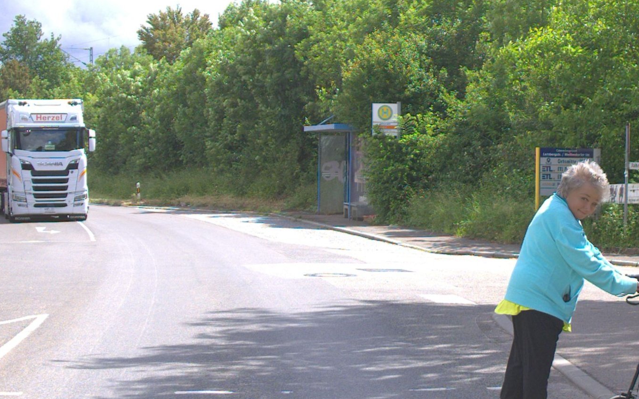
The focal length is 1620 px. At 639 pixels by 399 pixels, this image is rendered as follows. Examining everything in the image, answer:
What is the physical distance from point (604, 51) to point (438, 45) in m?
9.46

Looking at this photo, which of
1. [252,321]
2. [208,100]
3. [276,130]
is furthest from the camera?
[208,100]

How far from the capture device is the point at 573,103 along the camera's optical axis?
1429 inches

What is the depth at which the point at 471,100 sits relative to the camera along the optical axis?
142ft

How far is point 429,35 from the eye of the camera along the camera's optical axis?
4682 centimetres

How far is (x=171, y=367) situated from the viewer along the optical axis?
41.2 feet

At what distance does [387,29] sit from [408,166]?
23.2 ft

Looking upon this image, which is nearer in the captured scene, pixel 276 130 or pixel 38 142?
pixel 38 142

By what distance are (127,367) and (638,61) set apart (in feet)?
82.7

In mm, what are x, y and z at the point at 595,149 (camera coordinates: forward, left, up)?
(35851, -6129, 1107)

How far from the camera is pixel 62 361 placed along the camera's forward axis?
12655 mm

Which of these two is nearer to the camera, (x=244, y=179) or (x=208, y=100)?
(x=244, y=179)

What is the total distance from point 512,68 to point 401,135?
490 cm

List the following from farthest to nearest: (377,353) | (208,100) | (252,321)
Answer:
(208,100), (252,321), (377,353)

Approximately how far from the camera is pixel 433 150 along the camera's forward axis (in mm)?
44850

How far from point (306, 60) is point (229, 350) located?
48.3 m

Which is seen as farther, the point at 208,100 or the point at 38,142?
the point at 208,100

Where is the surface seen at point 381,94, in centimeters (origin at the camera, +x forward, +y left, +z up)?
(4642, -178, 301)

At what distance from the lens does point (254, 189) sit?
67.8m

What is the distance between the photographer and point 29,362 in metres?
12.7

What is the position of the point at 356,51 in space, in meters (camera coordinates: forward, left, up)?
(55.16, -1.26, 5.03)

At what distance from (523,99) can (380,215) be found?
8139 millimetres

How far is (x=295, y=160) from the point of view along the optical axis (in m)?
61.3
